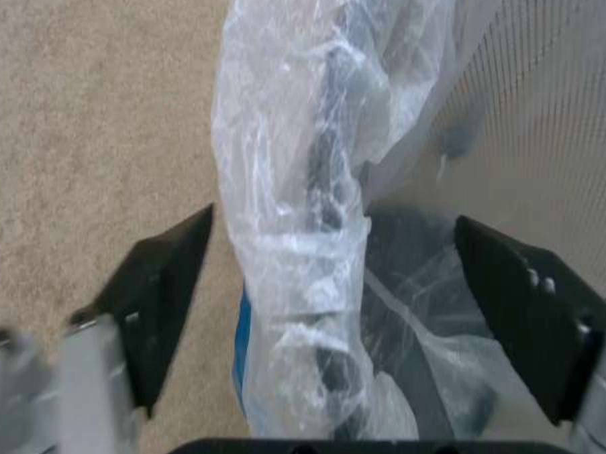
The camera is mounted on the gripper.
<question>What's the depth of the point at (208, 20) in this frame?</question>
<answer>36.5 cm.</answer>
<question>What's the camera depth reading for the point at (120, 129)?</question>
<answer>33.4 cm.</answer>
<question>How much distance separates the camera from the point at (223, 389)?</question>
<answer>29.3 cm.</answer>
<question>How far is the point at (203, 182) from me, looking through this camera?</question>
<answer>33.5 cm.</answer>
<question>what depth is the point at (76, 297) at</question>
<answer>29.8 cm.</answer>
